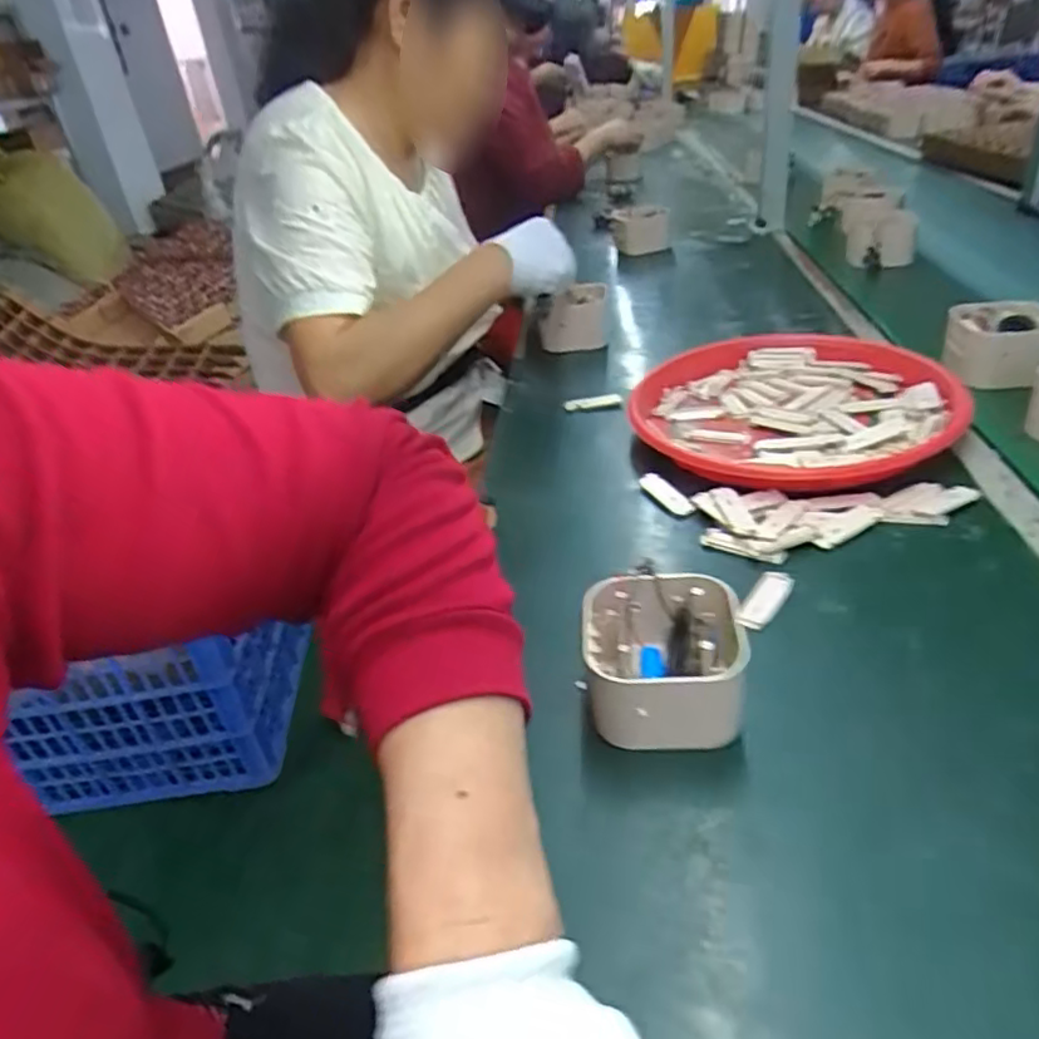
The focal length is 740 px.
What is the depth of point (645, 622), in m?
0.410
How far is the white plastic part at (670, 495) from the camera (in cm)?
63.7
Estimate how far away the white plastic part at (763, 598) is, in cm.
51.3
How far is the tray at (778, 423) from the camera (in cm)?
71.4
